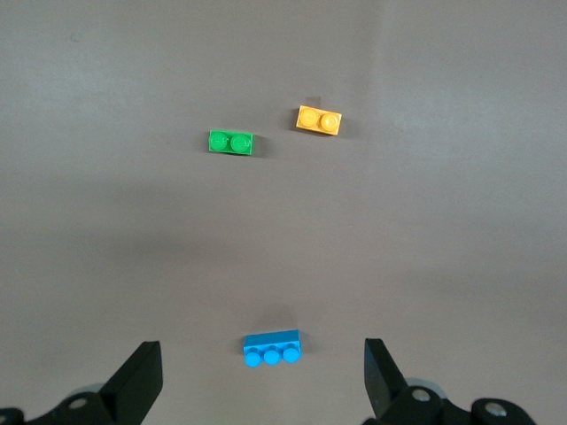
Find the left/right offset of the yellow block at pixel (x=312, y=119) relative to the tips of the gripper.
1.8 inches to the right
gripper pushed 8.1 inches where it points... still short of the yellow block at pixel (x=312, y=119)? (Y/N)
Y
